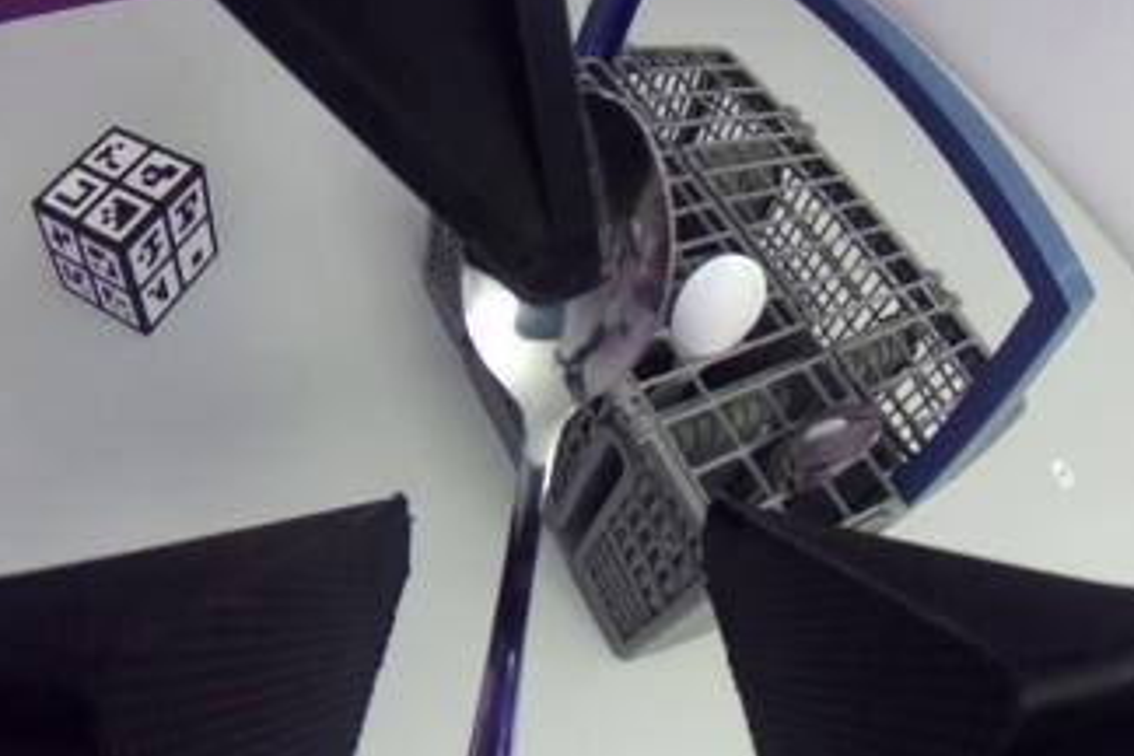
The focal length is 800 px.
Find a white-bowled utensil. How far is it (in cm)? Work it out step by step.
Pixel: (712, 295)
Edge pixels: (677, 351), (755, 261)
Size in the image = √((755 − 677)² + (351 − 261)²) = 119 px
Actual size ≈ 3.6 cm
Distance from the camera = focal length × actual size / size in the image = 800 × 3.6 / 119 = 24.2 cm
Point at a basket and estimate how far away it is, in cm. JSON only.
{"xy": [792, 320], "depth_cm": 25.9}
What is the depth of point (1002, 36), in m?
0.632
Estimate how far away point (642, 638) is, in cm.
26.8
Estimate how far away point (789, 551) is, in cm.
8.8
